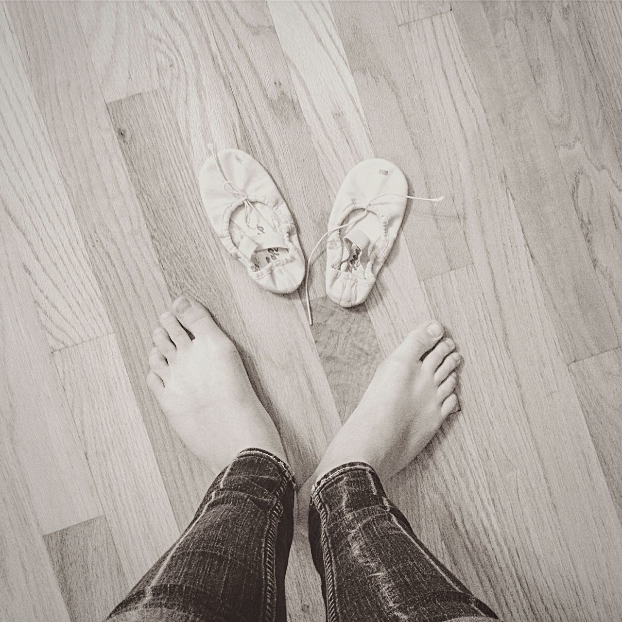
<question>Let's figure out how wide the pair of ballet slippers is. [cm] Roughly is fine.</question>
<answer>Roughly 20 centimetres.</answer>
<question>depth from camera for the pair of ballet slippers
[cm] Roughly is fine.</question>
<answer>Close to 72 centimetres.</answer>
